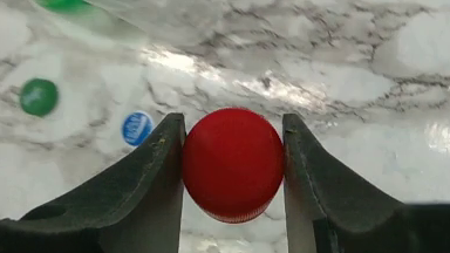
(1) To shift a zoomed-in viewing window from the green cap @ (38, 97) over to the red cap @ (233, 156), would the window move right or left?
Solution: Right.
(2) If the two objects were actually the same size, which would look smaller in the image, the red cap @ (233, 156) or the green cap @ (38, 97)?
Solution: The green cap.
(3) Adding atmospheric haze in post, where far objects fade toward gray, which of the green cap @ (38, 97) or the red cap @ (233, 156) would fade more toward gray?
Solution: The green cap.
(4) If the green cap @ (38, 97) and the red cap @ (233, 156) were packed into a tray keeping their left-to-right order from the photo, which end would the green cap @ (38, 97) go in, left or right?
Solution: Left.
